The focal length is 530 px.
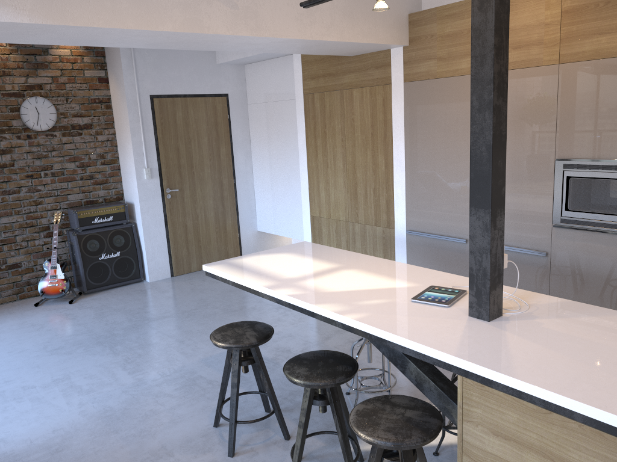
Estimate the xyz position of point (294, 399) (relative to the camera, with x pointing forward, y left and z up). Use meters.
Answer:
(3.44, 0.09, -1.03)

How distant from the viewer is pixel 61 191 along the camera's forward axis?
5.96 metres

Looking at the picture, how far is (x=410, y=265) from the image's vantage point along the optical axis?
3.05 m

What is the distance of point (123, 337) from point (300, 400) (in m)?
1.98

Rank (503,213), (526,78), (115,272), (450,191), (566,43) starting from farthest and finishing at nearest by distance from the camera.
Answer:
(115,272)
(450,191)
(526,78)
(566,43)
(503,213)

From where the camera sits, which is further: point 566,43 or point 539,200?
point 539,200

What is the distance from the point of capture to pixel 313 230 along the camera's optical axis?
5.28 m

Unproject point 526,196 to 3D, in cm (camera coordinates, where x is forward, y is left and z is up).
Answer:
(346, -141, 28)

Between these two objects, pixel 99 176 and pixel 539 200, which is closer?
pixel 539 200

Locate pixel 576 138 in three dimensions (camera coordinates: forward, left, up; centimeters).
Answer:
(315, -158, 59)

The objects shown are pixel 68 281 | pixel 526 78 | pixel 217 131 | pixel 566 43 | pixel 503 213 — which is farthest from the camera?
pixel 217 131

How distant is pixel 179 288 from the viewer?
596cm

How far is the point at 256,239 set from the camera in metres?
7.13

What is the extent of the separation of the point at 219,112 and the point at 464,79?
3608 mm

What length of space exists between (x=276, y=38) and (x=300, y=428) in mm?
2269

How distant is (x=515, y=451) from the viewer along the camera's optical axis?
1767 millimetres

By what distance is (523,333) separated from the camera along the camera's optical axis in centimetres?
204

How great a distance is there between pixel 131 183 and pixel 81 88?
1.16 m

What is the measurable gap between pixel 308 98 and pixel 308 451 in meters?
3.23

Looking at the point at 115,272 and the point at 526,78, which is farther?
the point at 115,272

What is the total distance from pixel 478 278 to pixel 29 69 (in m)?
5.35

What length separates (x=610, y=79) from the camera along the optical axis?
295 centimetres

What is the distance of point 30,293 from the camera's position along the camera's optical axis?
5902 mm
